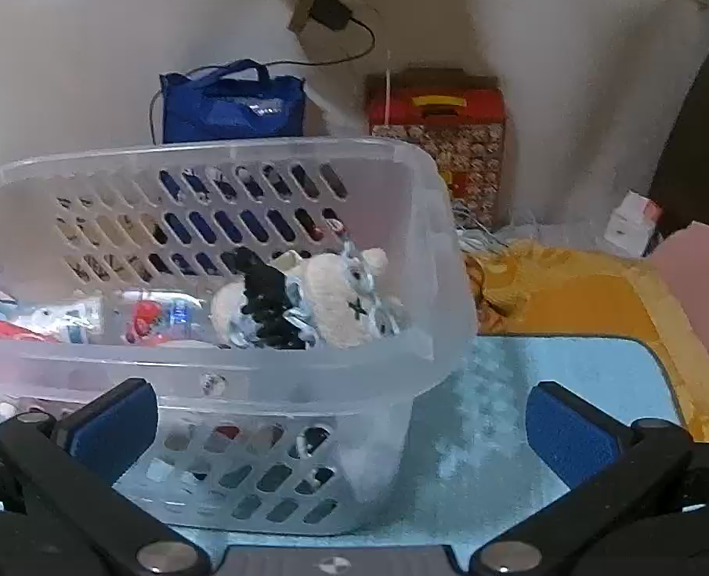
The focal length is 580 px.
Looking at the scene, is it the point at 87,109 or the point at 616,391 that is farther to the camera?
the point at 87,109

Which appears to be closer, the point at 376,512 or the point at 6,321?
the point at 376,512

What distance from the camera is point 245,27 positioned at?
91.0cm

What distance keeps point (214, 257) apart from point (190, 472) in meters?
0.151

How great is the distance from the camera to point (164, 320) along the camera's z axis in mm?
322

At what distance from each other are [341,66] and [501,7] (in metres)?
0.310

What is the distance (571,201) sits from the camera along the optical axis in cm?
116.4

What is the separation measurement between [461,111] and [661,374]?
2.523ft

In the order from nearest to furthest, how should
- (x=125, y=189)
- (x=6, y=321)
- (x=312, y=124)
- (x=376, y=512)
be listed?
1. (x=376, y=512)
2. (x=6, y=321)
3. (x=125, y=189)
4. (x=312, y=124)

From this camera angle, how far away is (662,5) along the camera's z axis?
929 millimetres

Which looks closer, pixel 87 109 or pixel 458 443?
pixel 458 443

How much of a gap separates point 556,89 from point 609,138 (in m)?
0.166

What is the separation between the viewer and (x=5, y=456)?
7.5 cm

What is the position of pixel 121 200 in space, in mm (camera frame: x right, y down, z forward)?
(-138, -51, 325)

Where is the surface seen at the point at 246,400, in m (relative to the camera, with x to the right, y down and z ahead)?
(-0.030, 0.032, 0.162)

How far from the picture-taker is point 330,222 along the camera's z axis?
324mm

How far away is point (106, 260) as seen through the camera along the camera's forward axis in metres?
0.344

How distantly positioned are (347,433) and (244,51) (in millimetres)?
882

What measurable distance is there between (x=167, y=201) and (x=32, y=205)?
0.093 m

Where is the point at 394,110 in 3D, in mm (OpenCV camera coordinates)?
(70, -305, 978)

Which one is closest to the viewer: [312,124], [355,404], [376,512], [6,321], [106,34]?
[355,404]

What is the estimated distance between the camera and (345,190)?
1.028 ft

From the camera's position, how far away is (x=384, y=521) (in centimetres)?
25.1
